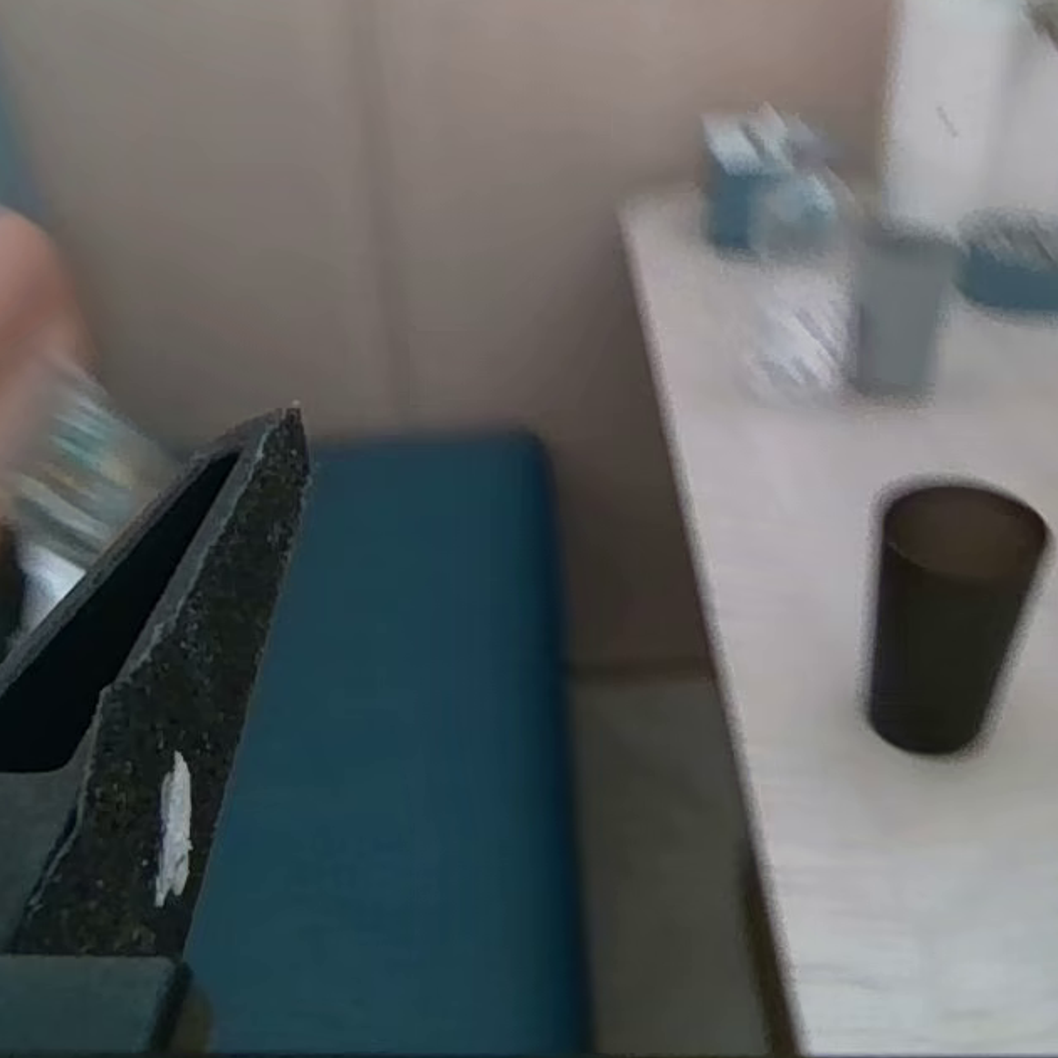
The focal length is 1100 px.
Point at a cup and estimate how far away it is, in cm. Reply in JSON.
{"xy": [954, 608], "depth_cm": 45.5}
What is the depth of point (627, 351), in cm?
134.5
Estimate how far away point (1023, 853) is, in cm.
46.4
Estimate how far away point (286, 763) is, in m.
0.864
